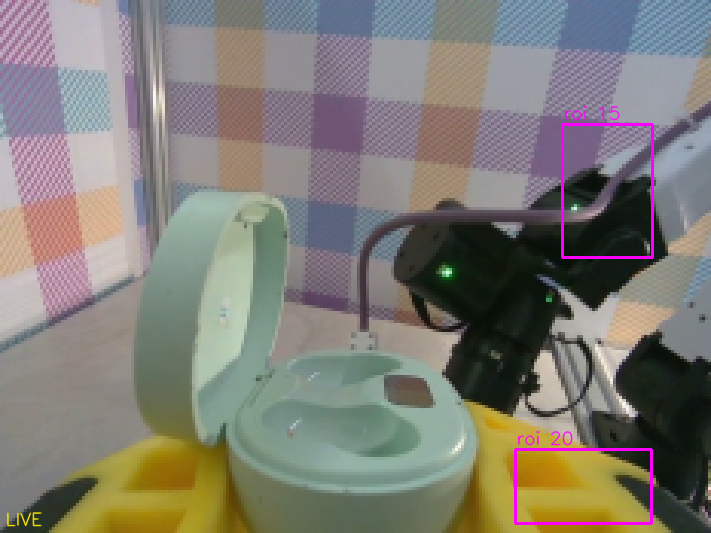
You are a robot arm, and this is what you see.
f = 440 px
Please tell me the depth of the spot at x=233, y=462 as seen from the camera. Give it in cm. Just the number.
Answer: 6.1
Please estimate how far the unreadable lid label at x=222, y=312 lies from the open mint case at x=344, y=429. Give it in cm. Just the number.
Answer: 3.4
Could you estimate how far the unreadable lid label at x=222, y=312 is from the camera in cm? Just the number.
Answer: 8.6
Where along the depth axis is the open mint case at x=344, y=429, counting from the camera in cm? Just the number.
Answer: 6.9
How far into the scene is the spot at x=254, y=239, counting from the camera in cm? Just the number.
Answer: 9.3
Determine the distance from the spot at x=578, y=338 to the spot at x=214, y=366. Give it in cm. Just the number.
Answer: 76.1
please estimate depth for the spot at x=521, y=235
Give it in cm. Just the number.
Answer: 33.5
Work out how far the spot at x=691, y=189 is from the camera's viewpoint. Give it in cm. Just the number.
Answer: 28.2
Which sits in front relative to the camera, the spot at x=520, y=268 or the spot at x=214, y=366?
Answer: spot at x=214, y=366
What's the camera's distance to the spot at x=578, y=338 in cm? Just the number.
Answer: 71.8
